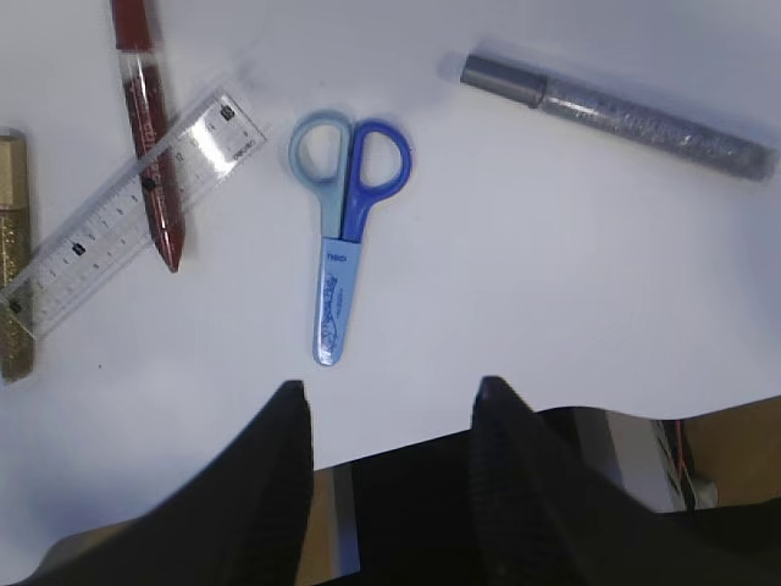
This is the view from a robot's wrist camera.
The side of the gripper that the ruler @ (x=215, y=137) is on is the left.
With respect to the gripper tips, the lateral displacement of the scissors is 1.5 cm left.
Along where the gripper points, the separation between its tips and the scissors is 15.5 cm.
